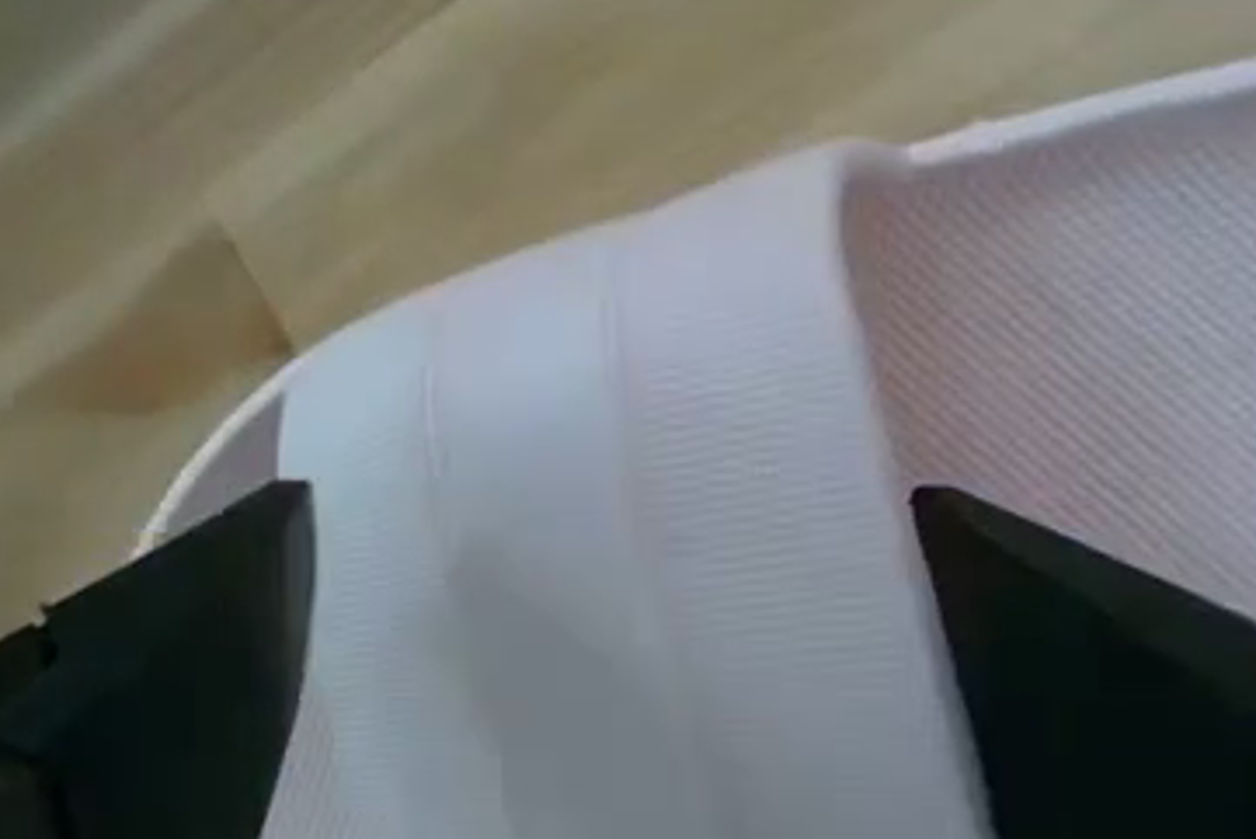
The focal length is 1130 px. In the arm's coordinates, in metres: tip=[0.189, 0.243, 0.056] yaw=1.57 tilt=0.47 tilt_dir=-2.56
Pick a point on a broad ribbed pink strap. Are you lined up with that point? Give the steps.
Broad ribbed pink strap: pixel (607, 565)
Going straight down, the gripper lands at: (615, 530)
Offset right in the image ≈ -0.001 m
Offset up in the image ≈ -0.003 m
Image right, in the arm's axes = (cos(yaw), sin(yaw)) = (cos(1.57), sin(1.57)) = (0.001, 1.000)
Image up, in the arm's axes = (-sin(yaw), cos(yaw)) = (-1.000, 0.001)
Move = offset right × image right + offset up × image up = -0.001 × (0.001, 1.000) + (-0.003) × (-1.000, 0.001) = (0.003, -0.001) m
Target = tip + move = (0.189, 0.243) + (0.003, -0.001) = (0.192, 0.242) m
Distance to move = √(0.003² + (-0.001)²) = 0.003 m
Lined up (within 0.02 m)? 0.003 < 0.02, so yes
